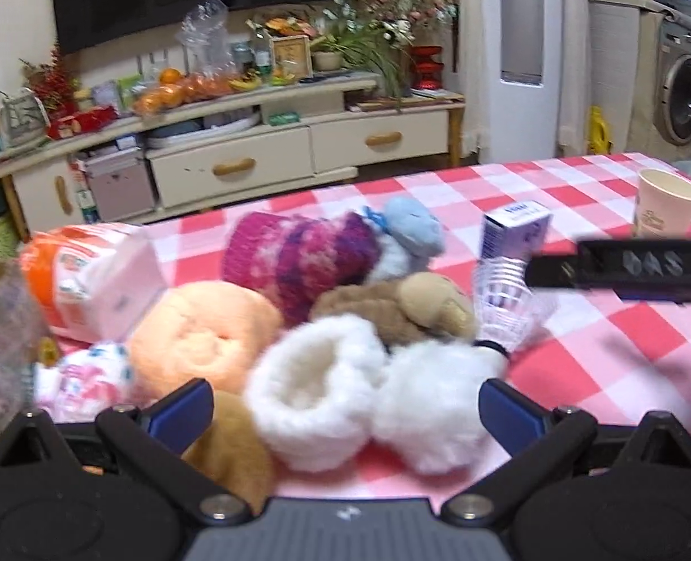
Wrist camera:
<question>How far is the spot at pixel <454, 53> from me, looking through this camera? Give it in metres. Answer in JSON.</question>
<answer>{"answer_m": 1.52}</answer>
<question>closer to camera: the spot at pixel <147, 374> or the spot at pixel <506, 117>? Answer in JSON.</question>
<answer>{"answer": "spot at pixel <147, 374>"}</answer>
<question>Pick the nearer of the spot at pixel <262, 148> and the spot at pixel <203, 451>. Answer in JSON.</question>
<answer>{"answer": "spot at pixel <203, 451>"}</answer>
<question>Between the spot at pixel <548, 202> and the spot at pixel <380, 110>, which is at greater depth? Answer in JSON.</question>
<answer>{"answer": "spot at pixel <380, 110>"}</answer>
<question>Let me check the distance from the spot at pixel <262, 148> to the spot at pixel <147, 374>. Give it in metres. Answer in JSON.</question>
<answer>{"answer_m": 1.21}</answer>
